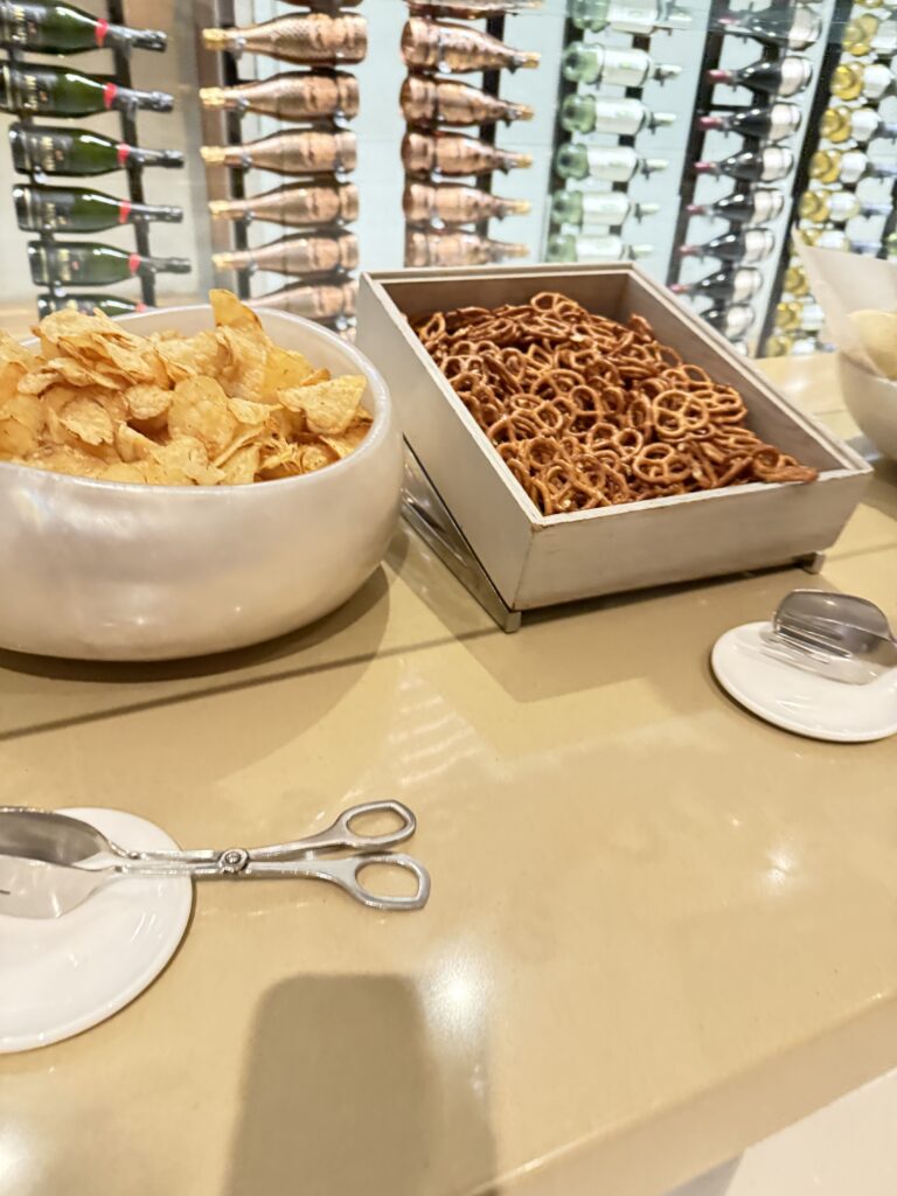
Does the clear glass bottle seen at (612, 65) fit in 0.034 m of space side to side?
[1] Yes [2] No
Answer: [2]
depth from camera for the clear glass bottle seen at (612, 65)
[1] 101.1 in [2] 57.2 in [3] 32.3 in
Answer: [1]
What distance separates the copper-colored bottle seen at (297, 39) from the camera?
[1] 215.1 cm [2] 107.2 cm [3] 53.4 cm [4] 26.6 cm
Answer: [1]
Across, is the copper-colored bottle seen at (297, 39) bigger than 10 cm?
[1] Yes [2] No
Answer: [2]
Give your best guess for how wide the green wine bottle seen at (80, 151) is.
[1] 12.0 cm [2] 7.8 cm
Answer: [2]
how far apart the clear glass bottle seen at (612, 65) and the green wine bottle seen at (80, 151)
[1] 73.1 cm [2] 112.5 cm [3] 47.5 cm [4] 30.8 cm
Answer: [2]
